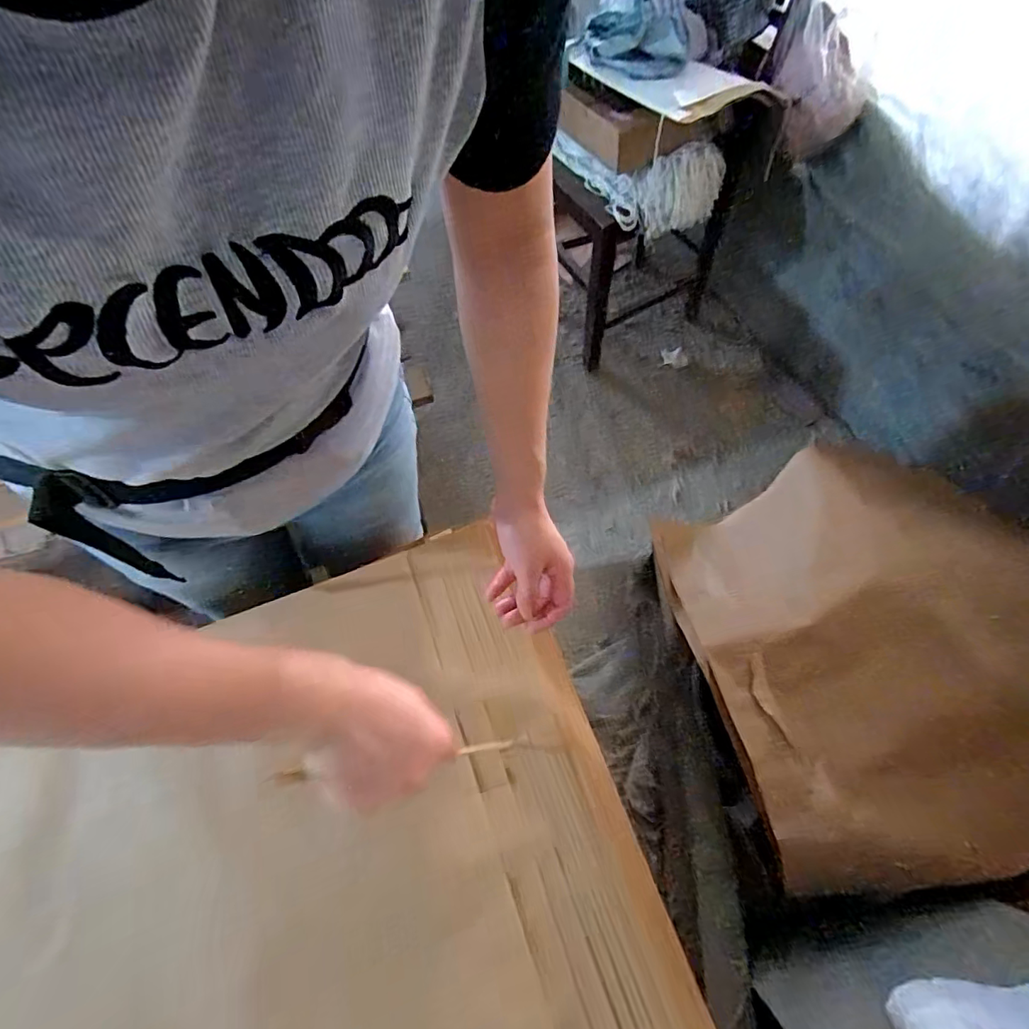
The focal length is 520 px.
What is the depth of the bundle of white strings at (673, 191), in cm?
111.7
